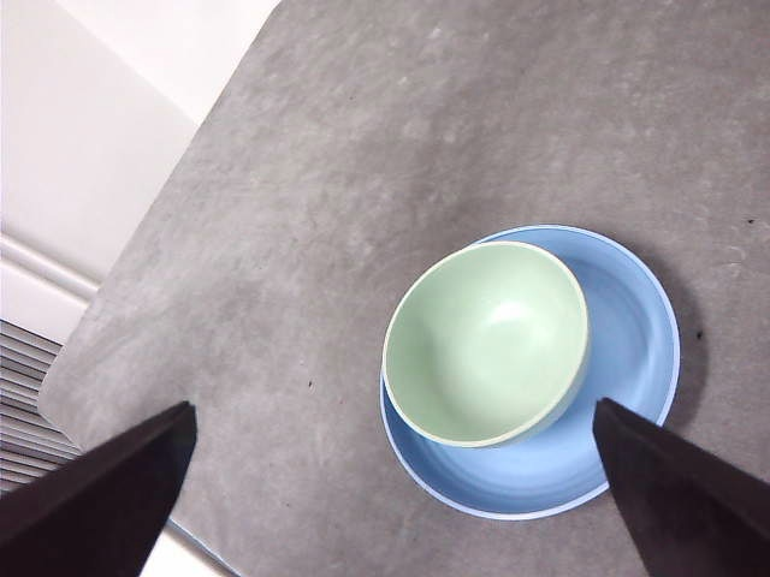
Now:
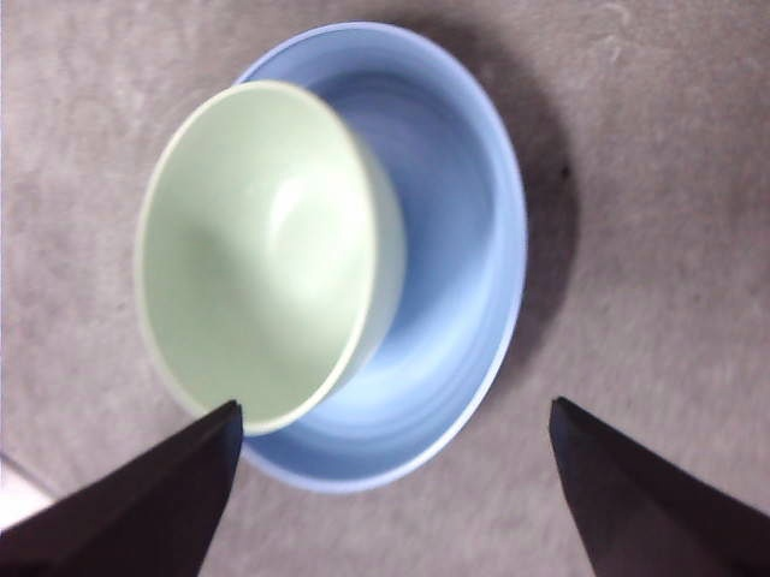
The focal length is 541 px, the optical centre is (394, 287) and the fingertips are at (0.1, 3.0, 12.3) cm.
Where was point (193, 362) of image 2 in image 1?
[410, 406]
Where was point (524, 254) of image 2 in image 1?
[676, 371]
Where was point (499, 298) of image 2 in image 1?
[653, 398]
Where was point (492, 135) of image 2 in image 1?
[654, 298]
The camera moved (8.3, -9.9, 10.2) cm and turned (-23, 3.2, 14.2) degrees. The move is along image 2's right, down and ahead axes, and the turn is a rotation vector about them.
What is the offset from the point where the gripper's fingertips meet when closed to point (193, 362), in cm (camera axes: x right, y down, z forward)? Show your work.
Same point in image 1: (410, 406)
Lens distortion: small
Corrected for the turn = (410, 406) rotated by (23, -3.2, -14.2) degrees = (381, 184)
Shift in x = 381 - 193 = 188 px
Pixels from centre = 381 - 394 = -13 px
Depth = (focal length * move right - pixels from centre * move ahead) / shift = (541 * 8.3 - (-13) * 10.2) / 188 = (4490.3 - (-132.6)) / 188 = 4622.9 / 188 = 24.6 cm
Right of the camera = (x - centre x) * depth / focal length = (193 - 394) * 24.6 / 541 = -9.1 cm
Down from the camera = (y - centre y) * depth / focal length = (362 - 287) * 24.6 / 541 = 3.4 cm
Offset = (right, down, depth) - fingertips = (-9.1, 3.4, 24.6) - (0.1, 3.0, 12.3) = (-9.2, 0.4, 12.3) cm
Would closing now pinch that exact spot? no
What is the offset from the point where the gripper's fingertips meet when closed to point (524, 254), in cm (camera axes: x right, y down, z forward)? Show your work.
Same point in image 1: (676, 371)
Lens distortion: small
Corrected for the turn = (676, 371) rotated by (23, -3.2, -14.2) degrees = (635, 83)
Shift in y = 83 - 254 = -171 px
Pixels from centre = 83 - 287 = -204 px
Depth = (focal length * move down - pixels from centre * move ahead) / shift = (541 * (-9.9) - (-204) * 10.2) / (-171) = (-5355.9 - (-2080.8)) / (-171) = -3275.1 / (-171) = 19.2 cm
Right of the camera = (x - centre x) * depth / focal length = (524 - 394) * 19.2 / 541 = 4.6 cm
Down from the camera = (y - centre y) * depth / focal length = (254 - 287) * 19.2 / 541 = -1.2 cm
Offset = (right, down, depth) - fingertips = (4.6, -1.2, 19.2) - (0.1, 3.0, 12.3) = (4.5, -4.2, 6.9) cm
Would closing now pinch that exact spot? no
